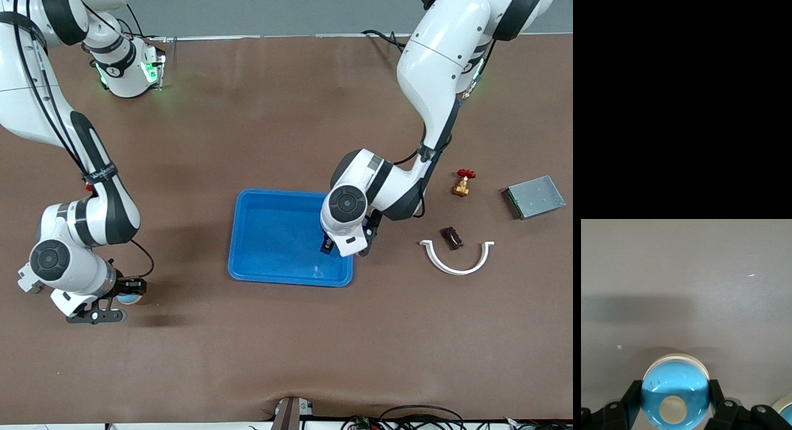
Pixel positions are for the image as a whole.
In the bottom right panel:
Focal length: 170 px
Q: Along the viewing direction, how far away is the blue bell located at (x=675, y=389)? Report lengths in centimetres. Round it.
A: 13
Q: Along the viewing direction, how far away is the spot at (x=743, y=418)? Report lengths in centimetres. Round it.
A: 10
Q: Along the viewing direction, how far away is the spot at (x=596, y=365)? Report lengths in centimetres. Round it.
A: 19
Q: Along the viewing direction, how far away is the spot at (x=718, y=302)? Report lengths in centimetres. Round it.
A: 19
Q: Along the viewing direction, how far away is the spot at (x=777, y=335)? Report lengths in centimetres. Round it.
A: 19
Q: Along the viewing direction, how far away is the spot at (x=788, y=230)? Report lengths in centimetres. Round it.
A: 18
